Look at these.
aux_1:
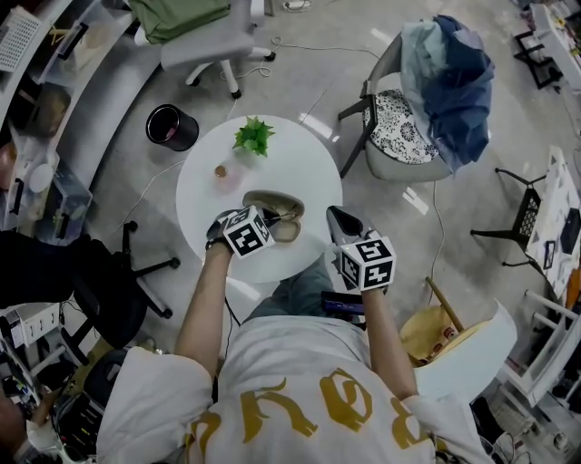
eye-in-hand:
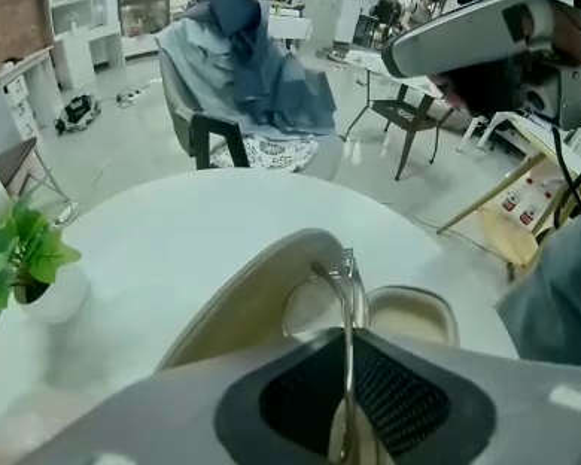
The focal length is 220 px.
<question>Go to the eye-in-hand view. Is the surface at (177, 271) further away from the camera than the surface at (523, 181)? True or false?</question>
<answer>False.</answer>
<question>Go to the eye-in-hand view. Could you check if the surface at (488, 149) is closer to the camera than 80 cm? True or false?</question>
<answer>False.</answer>
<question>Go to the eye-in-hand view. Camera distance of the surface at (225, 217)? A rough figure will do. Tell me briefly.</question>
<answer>Maybe 22 cm.</answer>
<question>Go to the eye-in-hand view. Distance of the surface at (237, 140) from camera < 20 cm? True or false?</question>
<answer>False.</answer>
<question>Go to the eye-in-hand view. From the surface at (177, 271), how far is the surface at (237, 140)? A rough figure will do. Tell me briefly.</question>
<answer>Just about 33 cm.</answer>
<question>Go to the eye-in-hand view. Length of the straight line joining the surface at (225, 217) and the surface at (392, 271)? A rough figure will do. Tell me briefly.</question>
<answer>Estimated: 17 cm.</answer>
